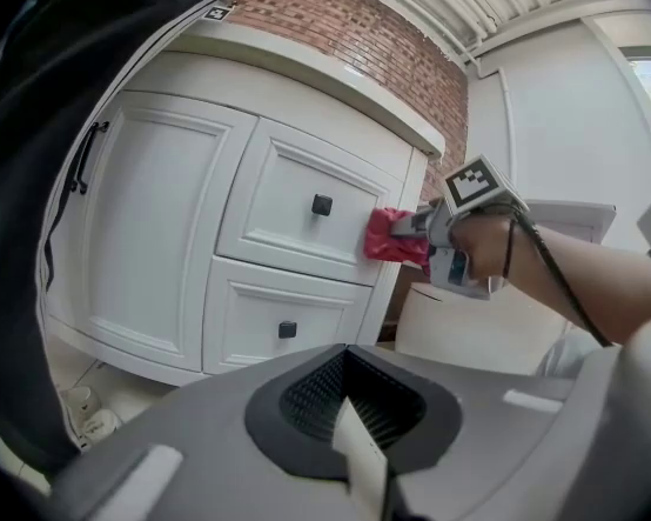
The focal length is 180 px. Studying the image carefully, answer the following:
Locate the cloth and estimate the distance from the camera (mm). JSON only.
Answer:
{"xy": [387, 235], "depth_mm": 296}

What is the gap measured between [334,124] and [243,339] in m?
0.411

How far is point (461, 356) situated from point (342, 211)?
0.583 metres

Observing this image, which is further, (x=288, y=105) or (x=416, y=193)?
(x=416, y=193)

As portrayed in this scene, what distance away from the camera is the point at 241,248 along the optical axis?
26.2 centimetres

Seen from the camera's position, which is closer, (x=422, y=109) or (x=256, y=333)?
(x=256, y=333)

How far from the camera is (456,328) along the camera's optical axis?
1.554 feet

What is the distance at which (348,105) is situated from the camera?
0.872 feet

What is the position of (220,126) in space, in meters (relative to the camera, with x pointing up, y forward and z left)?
(0.204, 0.216, 0.167)

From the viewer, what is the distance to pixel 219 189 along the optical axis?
0.236m

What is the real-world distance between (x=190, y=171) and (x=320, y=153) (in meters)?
0.205

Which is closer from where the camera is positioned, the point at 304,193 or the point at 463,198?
the point at 463,198

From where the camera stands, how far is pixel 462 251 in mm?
173

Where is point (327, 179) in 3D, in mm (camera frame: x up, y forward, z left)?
(138, 286, -2)

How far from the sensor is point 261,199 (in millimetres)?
260

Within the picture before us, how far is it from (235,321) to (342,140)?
362 mm

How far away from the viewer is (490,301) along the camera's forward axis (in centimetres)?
39.8

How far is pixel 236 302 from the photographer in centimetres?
27.3

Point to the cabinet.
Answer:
(162, 228)
